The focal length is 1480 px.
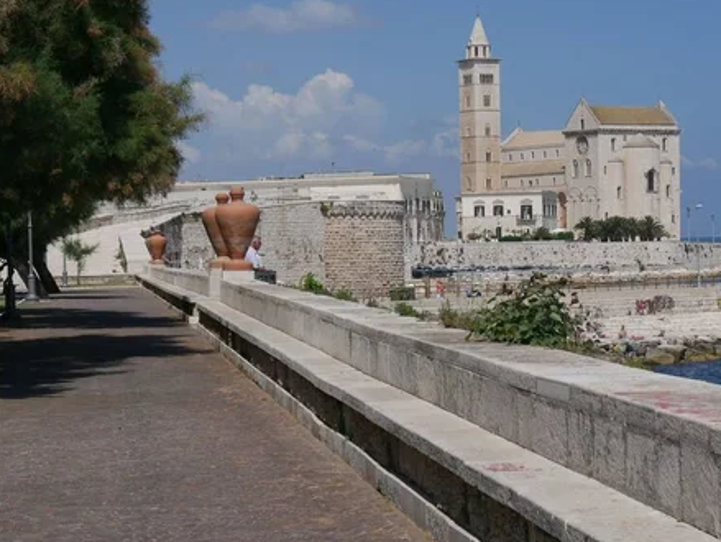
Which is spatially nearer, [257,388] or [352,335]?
[352,335]

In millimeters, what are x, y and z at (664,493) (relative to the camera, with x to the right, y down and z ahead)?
(1112, 815, 5445)

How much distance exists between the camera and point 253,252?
102 feet

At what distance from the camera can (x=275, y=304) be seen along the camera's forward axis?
1794 centimetres

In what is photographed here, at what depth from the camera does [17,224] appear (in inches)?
1380

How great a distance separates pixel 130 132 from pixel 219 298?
4114 mm

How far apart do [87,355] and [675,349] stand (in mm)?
39560

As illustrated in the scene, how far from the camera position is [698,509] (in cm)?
513

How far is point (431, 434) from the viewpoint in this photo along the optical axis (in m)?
7.98

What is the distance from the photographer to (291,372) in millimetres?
14207

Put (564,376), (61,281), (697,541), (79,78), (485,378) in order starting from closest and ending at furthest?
(697,541), (564,376), (485,378), (79,78), (61,281)

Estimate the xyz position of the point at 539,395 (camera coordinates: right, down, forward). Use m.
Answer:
(0.85, 0.59, 7.04)

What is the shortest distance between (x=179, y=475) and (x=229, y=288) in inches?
549

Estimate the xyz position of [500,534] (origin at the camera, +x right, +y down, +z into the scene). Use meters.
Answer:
(0.64, 1.21, 6.80)

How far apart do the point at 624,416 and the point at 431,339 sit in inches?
158

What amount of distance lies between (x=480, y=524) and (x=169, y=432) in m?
6.47

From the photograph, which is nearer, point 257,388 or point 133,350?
point 257,388

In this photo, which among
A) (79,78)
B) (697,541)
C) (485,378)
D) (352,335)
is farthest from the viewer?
(79,78)

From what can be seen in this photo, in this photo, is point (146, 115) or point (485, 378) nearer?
point (485, 378)

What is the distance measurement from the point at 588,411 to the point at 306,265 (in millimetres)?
67825

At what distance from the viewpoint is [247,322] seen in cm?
1949

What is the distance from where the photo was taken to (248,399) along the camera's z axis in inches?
624

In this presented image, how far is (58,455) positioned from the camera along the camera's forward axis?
11.9 m
